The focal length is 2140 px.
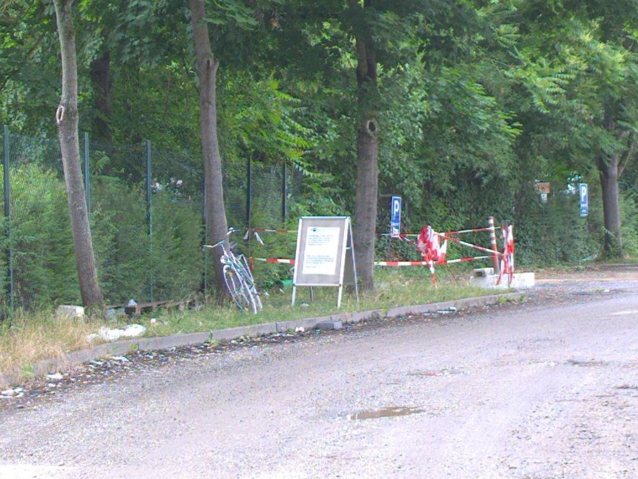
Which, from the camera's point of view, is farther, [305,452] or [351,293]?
[351,293]

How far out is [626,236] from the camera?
5219 cm

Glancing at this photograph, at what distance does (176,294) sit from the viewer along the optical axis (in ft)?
86.5

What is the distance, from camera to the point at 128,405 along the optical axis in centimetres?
1549

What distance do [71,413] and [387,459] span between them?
3252mm

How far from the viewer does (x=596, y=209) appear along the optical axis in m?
53.7

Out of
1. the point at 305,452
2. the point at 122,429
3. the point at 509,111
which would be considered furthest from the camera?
the point at 509,111

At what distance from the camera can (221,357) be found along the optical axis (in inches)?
768

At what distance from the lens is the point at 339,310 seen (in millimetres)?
24686

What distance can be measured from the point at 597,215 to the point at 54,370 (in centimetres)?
3749

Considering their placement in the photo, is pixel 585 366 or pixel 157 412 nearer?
pixel 157 412

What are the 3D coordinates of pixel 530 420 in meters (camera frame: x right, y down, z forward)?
(1.42, 1.20, 14.42)

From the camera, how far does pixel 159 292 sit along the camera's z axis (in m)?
25.2

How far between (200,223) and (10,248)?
25.1ft

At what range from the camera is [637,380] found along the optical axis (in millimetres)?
16994

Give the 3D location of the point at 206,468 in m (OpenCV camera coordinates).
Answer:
(-0.64, 1.30, 12.24)

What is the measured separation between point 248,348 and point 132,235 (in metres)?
4.07

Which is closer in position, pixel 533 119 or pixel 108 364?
pixel 108 364

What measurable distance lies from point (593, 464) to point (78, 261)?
1073cm

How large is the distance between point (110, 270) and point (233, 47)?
6.34 metres

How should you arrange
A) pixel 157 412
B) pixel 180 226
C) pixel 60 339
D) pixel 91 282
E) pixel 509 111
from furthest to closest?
pixel 509 111, pixel 180 226, pixel 91 282, pixel 60 339, pixel 157 412

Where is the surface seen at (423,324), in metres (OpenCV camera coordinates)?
(1.21, 0.97, 24.82)

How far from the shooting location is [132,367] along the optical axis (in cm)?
1868
